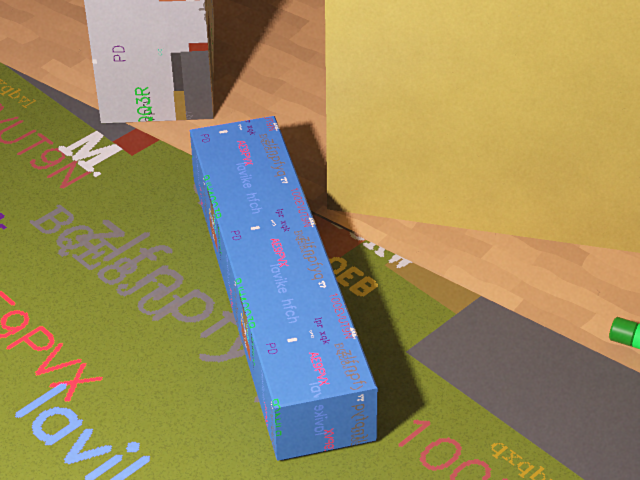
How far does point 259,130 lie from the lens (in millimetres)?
751

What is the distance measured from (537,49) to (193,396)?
216mm

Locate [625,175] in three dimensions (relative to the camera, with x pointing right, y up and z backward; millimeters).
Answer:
(142, 30, -705)

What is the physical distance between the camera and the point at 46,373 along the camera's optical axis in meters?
0.682

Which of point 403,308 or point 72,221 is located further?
point 72,221

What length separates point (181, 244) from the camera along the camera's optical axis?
0.745m

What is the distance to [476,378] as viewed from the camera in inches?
26.67

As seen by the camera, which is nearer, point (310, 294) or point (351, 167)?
point (310, 294)

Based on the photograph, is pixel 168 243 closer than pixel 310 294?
No

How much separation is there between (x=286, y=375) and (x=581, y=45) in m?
0.193

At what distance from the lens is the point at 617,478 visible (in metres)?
0.635

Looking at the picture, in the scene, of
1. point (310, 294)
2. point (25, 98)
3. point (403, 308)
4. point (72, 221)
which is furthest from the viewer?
point (25, 98)

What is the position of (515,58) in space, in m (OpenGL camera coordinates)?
(0.087, 0.081, -0.674)

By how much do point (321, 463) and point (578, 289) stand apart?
0.521 feet

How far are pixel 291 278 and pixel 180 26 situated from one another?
0.560 feet

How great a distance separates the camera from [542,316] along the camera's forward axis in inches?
27.68

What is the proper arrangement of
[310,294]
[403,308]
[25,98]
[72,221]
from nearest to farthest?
1. [310,294]
2. [403,308]
3. [72,221]
4. [25,98]

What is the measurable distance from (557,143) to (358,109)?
0.094m

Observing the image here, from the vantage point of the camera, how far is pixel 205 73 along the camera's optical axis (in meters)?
0.793

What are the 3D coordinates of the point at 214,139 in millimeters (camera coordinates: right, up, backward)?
(-52, 49, -746)

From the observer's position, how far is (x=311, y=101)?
0.826 metres

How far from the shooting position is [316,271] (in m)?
0.676
